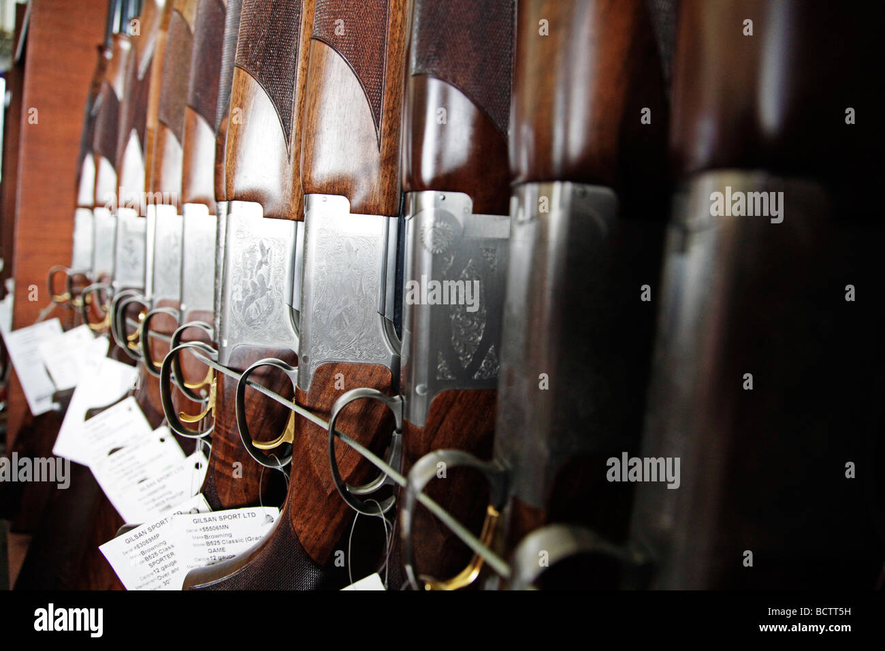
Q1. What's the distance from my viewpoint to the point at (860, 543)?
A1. Approximately 31.7 cm

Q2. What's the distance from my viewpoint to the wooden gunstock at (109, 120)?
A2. Approximately 125.2 cm

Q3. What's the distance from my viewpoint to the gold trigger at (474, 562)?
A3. Approximately 38.5 cm

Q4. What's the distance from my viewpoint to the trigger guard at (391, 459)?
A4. Approximately 49.9 cm

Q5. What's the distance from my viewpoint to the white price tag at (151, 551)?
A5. Approximately 55.5 cm

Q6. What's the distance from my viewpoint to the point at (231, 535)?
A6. Approximately 58.3 cm

